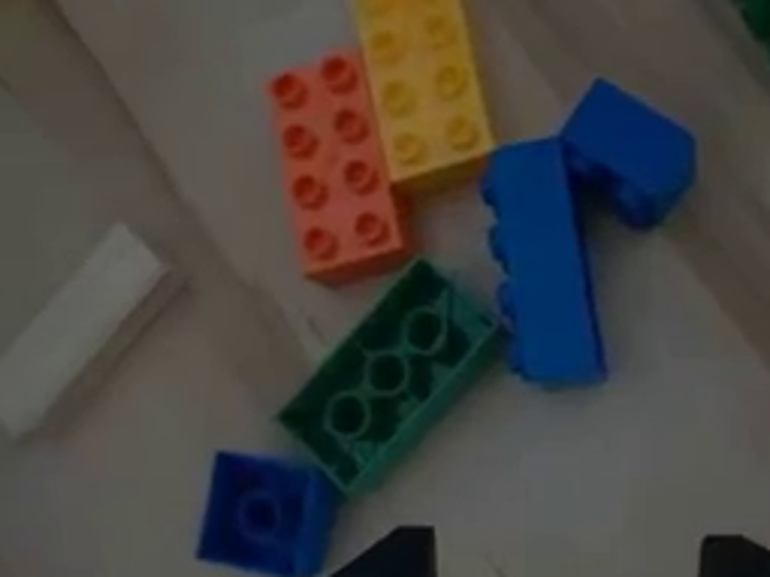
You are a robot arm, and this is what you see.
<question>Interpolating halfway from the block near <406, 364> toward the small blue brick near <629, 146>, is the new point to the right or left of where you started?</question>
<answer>Right.</answer>
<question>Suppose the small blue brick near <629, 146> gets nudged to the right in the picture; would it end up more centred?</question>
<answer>No.</answer>
